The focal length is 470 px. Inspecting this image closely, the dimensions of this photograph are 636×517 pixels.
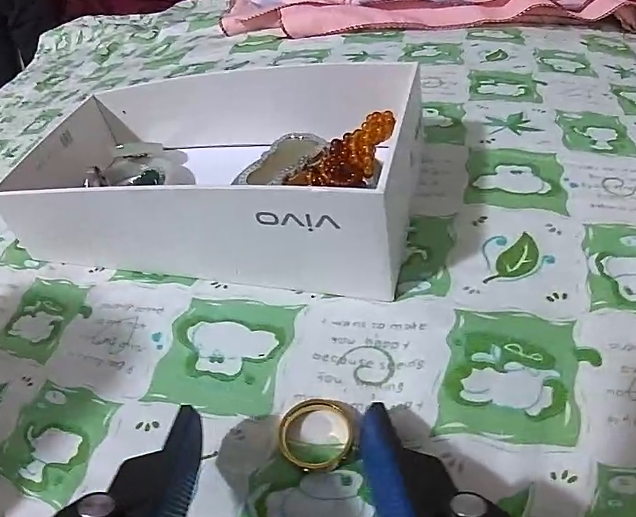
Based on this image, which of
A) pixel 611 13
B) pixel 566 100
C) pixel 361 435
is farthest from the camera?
pixel 611 13

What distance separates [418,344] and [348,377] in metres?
0.02

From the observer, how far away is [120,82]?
0.37m

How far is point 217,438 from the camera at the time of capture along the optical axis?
127 millimetres

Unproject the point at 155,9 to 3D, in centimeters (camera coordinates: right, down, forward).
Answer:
(-22.6, -37.1, 58.0)

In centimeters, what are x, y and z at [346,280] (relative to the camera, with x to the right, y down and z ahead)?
(0.9, 0.7, 15.3)

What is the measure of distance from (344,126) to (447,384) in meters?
0.13

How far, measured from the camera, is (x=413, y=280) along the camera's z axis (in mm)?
158

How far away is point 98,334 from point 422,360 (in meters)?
0.12

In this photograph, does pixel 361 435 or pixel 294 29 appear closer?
pixel 361 435

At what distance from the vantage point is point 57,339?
6.56 inches

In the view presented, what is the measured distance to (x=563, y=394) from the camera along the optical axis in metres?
0.12

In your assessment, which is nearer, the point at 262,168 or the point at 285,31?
the point at 262,168

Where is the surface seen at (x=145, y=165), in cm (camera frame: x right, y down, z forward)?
(-9.2, -5.2, 23.6)

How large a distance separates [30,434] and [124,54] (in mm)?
443

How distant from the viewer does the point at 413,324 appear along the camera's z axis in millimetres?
145

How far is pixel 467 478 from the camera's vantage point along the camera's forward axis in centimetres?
10.6

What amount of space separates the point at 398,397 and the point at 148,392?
0.266 feet

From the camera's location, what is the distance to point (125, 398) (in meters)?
0.14

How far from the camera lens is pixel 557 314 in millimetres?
137

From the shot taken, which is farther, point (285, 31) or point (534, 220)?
point (285, 31)

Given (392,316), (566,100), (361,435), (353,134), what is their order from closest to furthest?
(361,435) < (392,316) < (353,134) < (566,100)

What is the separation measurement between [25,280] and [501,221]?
220mm
